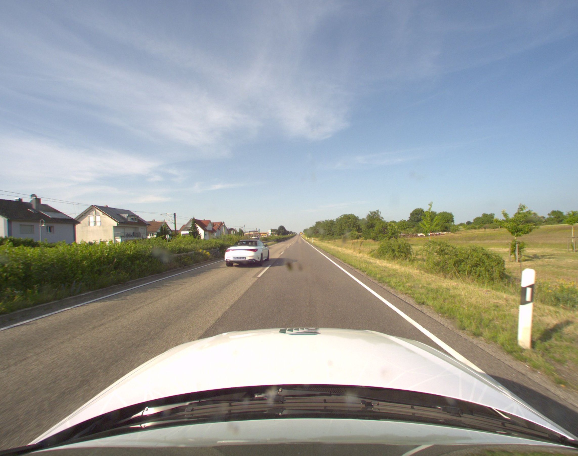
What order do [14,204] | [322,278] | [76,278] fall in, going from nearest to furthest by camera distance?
[76,278], [322,278], [14,204]

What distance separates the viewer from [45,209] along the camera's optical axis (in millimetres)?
44955

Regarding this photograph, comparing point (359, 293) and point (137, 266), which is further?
point (137, 266)

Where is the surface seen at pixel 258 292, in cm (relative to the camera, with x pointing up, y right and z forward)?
(-173, -82, 661)

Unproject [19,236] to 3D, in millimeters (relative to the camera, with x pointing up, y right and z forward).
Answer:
(-1322, -39526, 37344)

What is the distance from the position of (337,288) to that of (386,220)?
151ft

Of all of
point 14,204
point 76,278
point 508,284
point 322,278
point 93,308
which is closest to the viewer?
point 93,308

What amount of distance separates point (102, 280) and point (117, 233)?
61.4 meters

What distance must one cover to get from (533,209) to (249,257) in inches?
758

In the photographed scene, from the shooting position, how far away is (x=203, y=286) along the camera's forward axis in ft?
25.2

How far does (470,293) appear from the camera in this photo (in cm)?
614

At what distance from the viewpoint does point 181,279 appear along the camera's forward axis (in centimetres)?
892

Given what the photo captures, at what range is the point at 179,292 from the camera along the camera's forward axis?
690 cm

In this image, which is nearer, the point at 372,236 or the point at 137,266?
the point at 137,266

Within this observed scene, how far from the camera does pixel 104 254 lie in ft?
27.1

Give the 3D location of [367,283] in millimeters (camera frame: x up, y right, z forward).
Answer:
(-1730, 2494, 7647)

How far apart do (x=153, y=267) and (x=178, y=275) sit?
981 mm

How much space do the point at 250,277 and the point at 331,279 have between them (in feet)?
9.80

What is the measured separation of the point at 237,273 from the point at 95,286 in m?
4.72

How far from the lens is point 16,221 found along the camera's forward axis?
122 ft

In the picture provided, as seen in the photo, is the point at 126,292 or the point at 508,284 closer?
the point at 126,292

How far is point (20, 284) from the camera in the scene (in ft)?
18.7

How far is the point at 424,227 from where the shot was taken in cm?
2805
